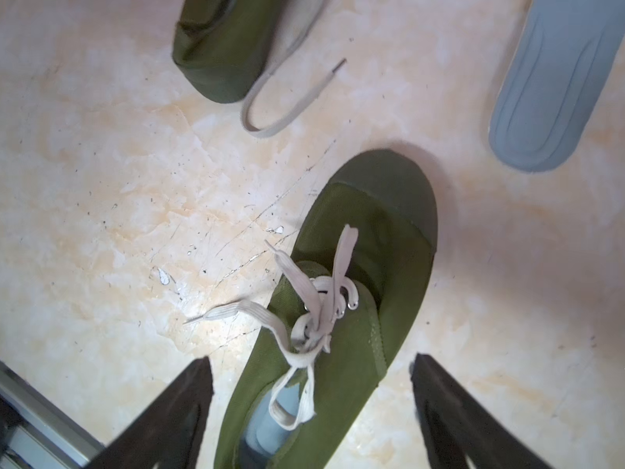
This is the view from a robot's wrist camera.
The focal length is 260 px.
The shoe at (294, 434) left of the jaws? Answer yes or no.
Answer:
Yes
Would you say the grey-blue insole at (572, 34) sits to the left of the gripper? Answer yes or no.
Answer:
No
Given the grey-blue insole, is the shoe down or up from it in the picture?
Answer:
Down
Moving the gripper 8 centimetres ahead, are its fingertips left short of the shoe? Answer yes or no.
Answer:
No
